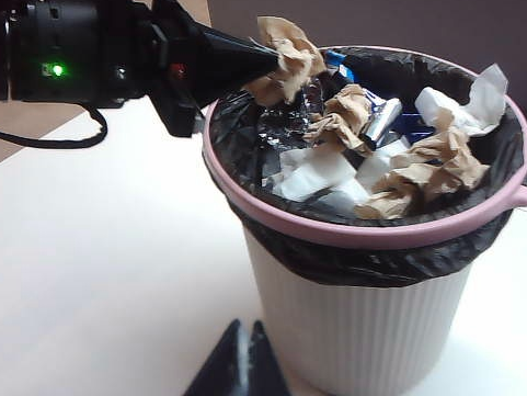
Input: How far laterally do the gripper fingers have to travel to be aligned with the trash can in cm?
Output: Roughly 5.5 centimetres right for the trash can.
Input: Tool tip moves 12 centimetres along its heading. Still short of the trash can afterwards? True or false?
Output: True.
